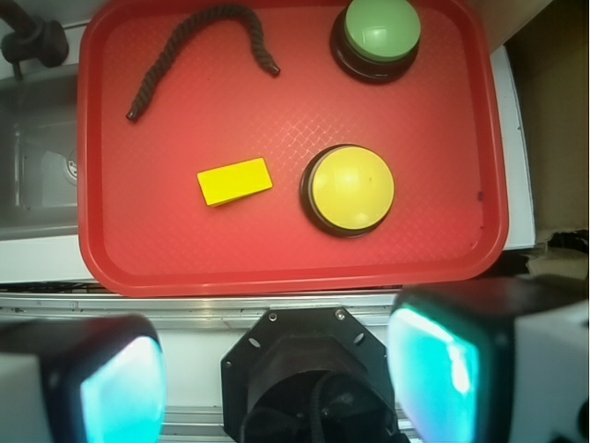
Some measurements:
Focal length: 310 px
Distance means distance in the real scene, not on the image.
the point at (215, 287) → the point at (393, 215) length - 18.4 centimetres
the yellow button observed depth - 25.7 centimetres
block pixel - (234, 181)
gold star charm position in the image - No gold star charm in this image
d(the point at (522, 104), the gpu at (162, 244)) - Not found
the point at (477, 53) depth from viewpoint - 30.1 centimetres
